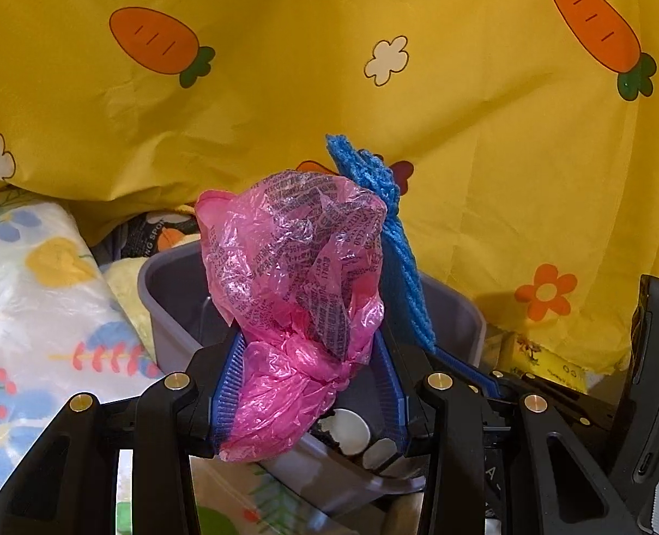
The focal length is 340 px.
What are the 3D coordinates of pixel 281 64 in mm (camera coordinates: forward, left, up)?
(408, 65, 289)

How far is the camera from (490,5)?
250 millimetres

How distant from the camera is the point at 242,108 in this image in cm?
45.3

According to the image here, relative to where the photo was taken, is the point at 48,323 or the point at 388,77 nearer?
the point at 48,323

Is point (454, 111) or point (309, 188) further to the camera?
point (454, 111)

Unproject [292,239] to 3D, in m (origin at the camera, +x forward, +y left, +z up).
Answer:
(0.095, 0.011, 0.008)

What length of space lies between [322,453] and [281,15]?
19.74 inches

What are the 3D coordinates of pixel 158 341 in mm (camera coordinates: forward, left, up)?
(212, 121, -55)

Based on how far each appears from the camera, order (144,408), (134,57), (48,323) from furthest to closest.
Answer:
1. (134,57)
2. (48,323)
3. (144,408)

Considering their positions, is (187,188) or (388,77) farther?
(187,188)

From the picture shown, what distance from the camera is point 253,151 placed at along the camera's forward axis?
49.4 cm

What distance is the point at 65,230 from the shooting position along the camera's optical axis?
275 mm

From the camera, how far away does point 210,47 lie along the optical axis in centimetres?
36.0

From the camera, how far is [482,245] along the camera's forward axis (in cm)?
39.3

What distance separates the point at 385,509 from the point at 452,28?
629 mm

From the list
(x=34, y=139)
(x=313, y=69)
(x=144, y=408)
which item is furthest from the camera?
(x=313, y=69)

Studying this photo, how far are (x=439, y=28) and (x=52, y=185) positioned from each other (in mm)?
498

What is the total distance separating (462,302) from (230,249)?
278 millimetres

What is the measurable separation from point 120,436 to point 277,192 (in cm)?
8.6

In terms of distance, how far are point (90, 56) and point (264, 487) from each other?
470mm

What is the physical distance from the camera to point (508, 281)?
38.7cm

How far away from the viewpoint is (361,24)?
338 millimetres

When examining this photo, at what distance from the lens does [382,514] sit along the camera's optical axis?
0.374m
